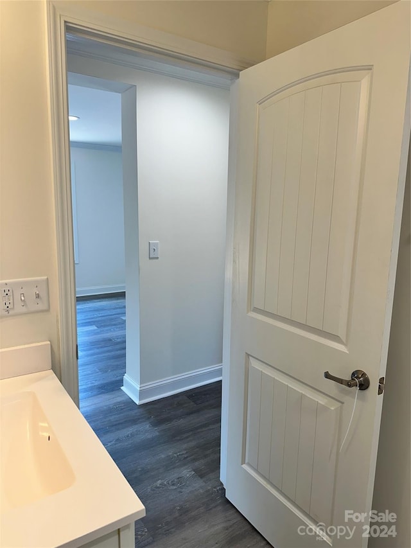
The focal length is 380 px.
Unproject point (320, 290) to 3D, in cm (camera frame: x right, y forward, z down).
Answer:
(39, 130, 6)

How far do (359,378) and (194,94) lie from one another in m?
2.30

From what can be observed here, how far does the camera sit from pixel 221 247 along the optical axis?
122 inches

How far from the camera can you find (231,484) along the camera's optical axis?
1.84 m

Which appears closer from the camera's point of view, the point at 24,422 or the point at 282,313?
the point at 24,422

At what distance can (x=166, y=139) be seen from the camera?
2.65 metres

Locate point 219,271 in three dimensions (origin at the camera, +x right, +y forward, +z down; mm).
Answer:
(114, 3135, -21)

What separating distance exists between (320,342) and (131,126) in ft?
6.47

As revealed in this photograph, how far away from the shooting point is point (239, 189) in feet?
5.32

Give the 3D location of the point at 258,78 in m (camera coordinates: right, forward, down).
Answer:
(0.21, 1.49, -0.77)

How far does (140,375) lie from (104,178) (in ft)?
13.2

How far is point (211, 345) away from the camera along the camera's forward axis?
3.20m

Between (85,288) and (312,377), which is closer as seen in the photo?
(312,377)

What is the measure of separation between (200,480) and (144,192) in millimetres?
1815

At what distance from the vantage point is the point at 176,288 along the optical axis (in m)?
2.90

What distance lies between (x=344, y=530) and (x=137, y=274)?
192 centimetres

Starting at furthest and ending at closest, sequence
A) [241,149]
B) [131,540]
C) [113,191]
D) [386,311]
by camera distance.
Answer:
1. [113,191]
2. [241,149]
3. [386,311]
4. [131,540]

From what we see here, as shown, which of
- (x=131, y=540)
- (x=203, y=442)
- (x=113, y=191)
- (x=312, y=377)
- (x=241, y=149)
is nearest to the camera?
(x=131, y=540)

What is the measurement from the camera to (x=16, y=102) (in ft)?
3.88

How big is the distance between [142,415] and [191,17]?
2370 millimetres

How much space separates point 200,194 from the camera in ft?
9.46

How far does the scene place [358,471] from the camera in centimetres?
122

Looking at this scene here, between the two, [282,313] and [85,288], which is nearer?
[282,313]
